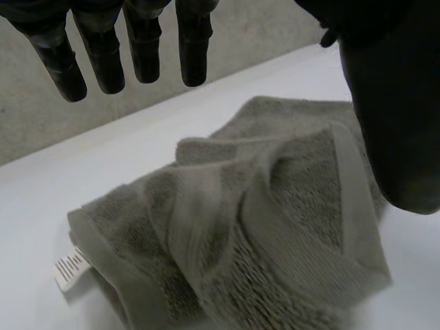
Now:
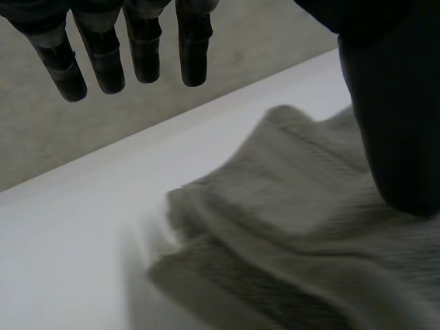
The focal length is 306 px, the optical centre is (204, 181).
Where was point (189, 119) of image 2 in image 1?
[140, 120]
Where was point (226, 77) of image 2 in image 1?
[175, 81]
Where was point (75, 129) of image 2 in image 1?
[21, 127]
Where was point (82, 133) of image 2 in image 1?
[28, 132]
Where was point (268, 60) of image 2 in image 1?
[213, 67]
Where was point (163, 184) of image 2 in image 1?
[120, 180]
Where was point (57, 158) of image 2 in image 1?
[0, 156]
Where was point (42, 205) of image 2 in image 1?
out of view
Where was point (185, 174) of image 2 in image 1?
[142, 170]
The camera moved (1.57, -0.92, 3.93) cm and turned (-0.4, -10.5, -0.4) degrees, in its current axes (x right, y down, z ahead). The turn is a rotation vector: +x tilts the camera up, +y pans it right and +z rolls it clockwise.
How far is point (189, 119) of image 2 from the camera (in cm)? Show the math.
Same point in image 1: (140, 120)
Lens distortion: small
Corrected for the turn = (140, 120) rotated by (0.4, 10.5, 0.4) degrees = (197, 119)
Shift in x = 197 − 189 = 8 px, too small to triangulate
Depth ≈ 62.9 cm
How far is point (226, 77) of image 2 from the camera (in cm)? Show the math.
Same point in image 1: (175, 81)
Lens distortion: small
Corrected for the turn = (175, 81) rotated by (0.4, 10.5, 0.4) degrees = (232, 79)
Shift in x = 232 − 226 = 6 px, too small to triangulate
Depth ≈ 72.6 cm
